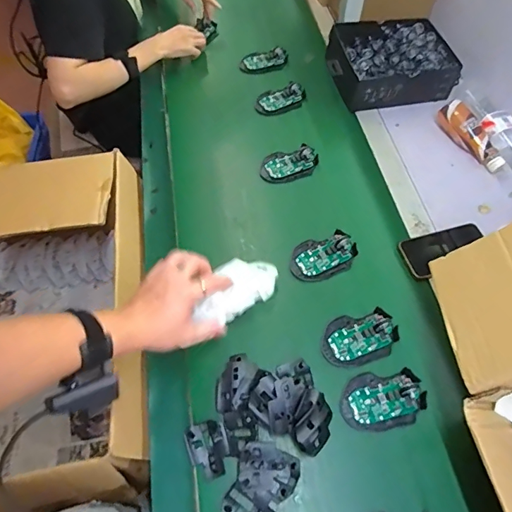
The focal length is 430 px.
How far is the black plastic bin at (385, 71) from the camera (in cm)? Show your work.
Edges: (327, 65), (462, 66)
Real size ~ 29.9 cm
Size in the image = sqrt((462 - 327)**2 + (66 - 65)**2) = 135 px
Distance from the camera = focal length * real size / size in the image = 430 * 29.9 / 135 = 95.2 cm
